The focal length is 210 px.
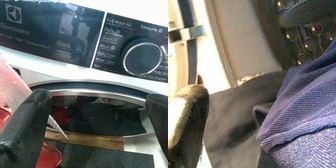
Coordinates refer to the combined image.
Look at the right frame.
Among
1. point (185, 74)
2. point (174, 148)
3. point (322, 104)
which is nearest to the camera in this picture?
point (174, 148)

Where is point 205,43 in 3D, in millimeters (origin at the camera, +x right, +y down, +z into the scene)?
(-65, -57, 293)

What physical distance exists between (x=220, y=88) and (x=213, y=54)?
5.0 cm

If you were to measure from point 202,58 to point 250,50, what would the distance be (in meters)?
0.080

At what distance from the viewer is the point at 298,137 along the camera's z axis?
8.0 cm

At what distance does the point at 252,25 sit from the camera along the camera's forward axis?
13.51 inches

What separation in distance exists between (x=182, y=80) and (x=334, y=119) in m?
0.278

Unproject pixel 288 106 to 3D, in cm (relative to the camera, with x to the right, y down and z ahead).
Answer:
(1.6, 1.0, 9.5)

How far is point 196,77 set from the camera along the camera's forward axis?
0.309 metres

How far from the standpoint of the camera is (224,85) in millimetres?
302

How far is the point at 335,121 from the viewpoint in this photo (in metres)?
0.066

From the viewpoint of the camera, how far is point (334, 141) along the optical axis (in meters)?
0.065

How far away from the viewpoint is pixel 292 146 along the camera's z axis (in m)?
0.081

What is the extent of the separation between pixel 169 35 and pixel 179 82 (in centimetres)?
7.0

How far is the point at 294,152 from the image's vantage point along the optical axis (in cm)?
7.8

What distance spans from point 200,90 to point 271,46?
0.308m

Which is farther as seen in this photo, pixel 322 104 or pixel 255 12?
pixel 255 12

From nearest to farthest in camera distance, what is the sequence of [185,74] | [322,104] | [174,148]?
[174,148] → [322,104] → [185,74]

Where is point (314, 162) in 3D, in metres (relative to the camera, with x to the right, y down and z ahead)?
(0.020, 0.026, 0.068)

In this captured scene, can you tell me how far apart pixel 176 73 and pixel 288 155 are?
0.266m

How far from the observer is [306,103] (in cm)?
8.9

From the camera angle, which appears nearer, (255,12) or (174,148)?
(174,148)

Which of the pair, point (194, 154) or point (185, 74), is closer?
point (194, 154)
